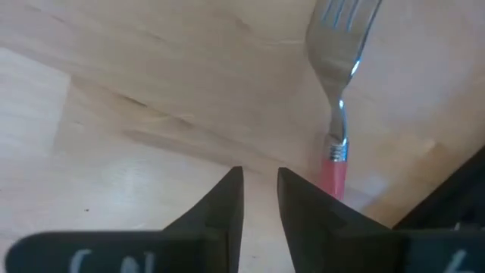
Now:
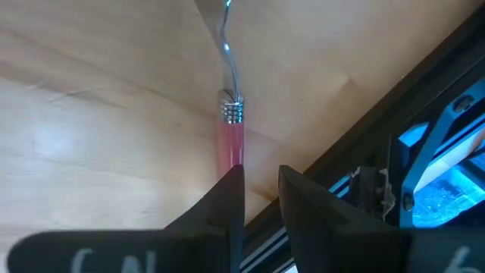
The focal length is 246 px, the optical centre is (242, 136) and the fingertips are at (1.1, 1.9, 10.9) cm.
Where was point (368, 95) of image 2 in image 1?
[455, 156]
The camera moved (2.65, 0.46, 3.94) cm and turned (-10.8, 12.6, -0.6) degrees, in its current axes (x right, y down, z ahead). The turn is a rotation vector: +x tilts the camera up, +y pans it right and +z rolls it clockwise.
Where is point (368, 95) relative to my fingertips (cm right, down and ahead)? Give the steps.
Match in image 1: (455, 156)
Lens distortion: small
With the camera's turn undone = (455, 156) rotated by (10.8, -12.6, 0.6) degrees = (375, 111)
Shift in y = 111 - 95 = 16 px
Pixels from centre = 111 - 136 = -25 px
Depth = (focal length * move down - pixels from centre * move ahead) / shift = (246 * 0.46 - (-25) * 3.94) / 16 = (113.16 - (-98.5)) / 16 = 211.66 / 16 = 13.2 cm
Right of the camera = (x - centre x) * depth / focal length = (368 - 242) * 13.2 / 246 = 6.8 cm
Down from the camera = (y - centre y) * depth / focal length = (95 - 136) * 13.2 / 246 = -2.2 cm
Offset = (right, down, depth) - fingertips = (6.8, -2.2, 13.2) - (1.1, 1.9, 10.9) = (5.7, -4.1, 2.3) cm
Between the fingers? no
